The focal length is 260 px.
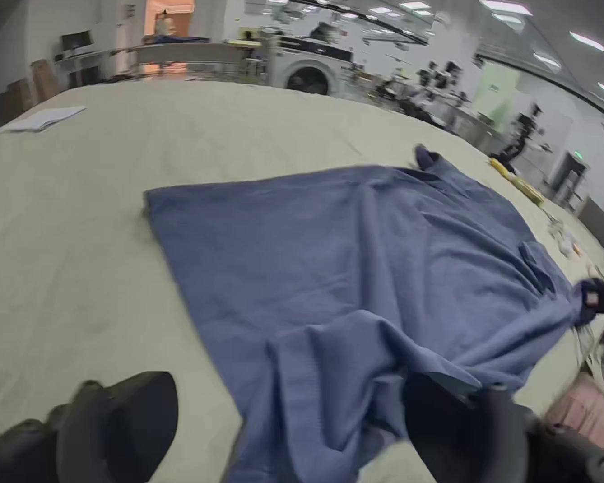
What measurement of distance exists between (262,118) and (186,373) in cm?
48.8

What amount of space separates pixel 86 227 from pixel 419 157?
543 mm

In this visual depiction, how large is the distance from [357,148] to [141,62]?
178.5 cm

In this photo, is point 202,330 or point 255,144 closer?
point 202,330

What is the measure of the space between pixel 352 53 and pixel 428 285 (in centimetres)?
203.0

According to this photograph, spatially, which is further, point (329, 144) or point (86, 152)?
point (329, 144)

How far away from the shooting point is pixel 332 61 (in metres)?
1.613

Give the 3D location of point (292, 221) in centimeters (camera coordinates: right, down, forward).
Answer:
(-0.9, -1.9, 24.1)

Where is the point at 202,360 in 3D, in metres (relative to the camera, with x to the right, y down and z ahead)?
(-0.056, 0.068, 0.128)

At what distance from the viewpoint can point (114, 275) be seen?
0.150 m

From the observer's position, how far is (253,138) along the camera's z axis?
0.386 meters

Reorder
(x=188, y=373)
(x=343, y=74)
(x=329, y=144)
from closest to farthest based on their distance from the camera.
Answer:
1. (x=188, y=373)
2. (x=329, y=144)
3. (x=343, y=74)

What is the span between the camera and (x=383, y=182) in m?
0.345

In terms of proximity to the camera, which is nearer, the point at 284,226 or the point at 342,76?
the point at 284,226

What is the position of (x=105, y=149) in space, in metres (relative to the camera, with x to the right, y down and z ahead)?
(-0.273, -0.135, 0.276)

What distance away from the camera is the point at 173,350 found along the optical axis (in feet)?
0.416

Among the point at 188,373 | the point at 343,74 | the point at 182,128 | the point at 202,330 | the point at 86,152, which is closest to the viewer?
the point at 188,373

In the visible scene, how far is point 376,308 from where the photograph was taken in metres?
0.189

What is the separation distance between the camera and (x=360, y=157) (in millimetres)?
426

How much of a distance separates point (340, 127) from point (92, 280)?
21.95 inches

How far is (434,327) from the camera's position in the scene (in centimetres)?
19.7

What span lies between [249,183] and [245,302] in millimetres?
151

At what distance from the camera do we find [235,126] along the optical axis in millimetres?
415
